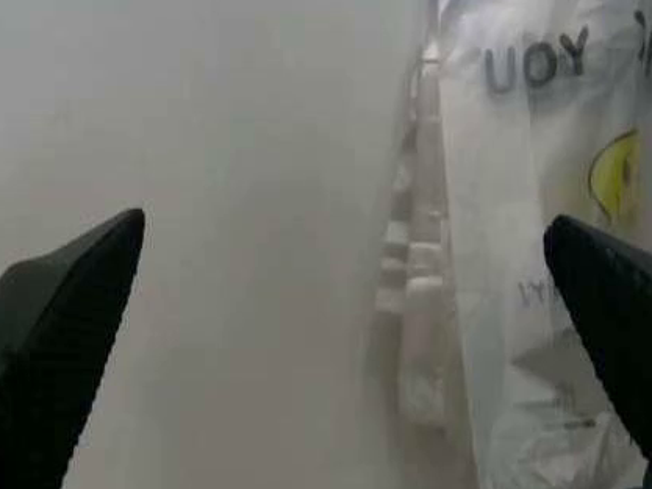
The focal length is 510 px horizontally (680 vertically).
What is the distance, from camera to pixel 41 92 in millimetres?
378

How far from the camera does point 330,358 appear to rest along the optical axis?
1.639ft

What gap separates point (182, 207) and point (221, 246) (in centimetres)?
4.3

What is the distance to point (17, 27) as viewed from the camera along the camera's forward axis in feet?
1.191

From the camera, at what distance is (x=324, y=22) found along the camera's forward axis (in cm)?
41.6

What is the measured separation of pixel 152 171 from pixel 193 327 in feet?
0.374

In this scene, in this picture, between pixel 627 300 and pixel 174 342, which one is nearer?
pixel 627 300

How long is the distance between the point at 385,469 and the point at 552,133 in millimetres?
308

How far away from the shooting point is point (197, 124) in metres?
0.413

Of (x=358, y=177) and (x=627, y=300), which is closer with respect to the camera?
(x=627, y=300)

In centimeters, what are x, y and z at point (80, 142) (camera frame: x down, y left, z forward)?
(-6.1, 19.7, 39.5)

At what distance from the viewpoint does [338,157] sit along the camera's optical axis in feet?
1.472

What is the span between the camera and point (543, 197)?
1.392 ft

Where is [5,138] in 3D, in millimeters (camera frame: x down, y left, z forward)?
(-62, 251, 380)

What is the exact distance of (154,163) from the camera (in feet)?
1.352

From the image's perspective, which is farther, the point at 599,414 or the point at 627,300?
the point at 599,414

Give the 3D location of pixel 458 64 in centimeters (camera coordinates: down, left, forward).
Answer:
(-11.2, -11.1, 42.2)

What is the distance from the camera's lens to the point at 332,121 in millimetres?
439

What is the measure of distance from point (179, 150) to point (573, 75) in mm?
328

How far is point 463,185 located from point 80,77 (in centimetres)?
31.7

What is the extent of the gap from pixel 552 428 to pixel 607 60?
9.25 inches
